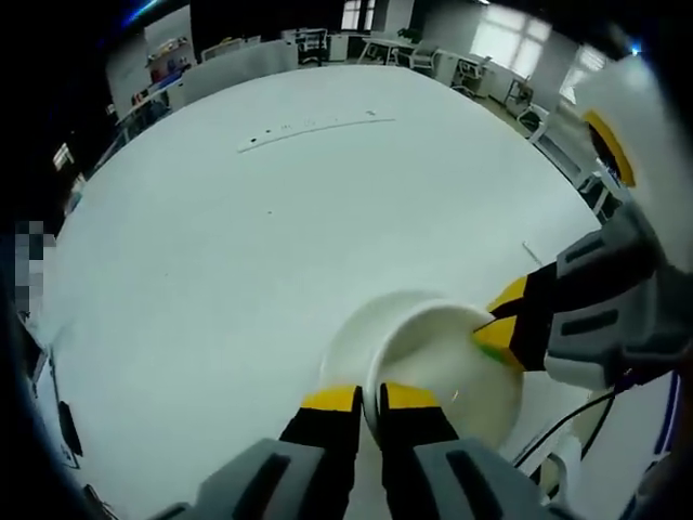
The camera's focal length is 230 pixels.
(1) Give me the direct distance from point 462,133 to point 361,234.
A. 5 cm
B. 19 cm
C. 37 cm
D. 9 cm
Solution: C
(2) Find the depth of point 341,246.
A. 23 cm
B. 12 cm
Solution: A
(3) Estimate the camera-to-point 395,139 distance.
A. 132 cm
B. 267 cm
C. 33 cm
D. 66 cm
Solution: C
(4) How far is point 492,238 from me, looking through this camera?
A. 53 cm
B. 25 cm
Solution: B
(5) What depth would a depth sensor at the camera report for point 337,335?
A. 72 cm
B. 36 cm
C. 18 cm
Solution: C
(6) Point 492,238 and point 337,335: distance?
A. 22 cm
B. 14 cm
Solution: A
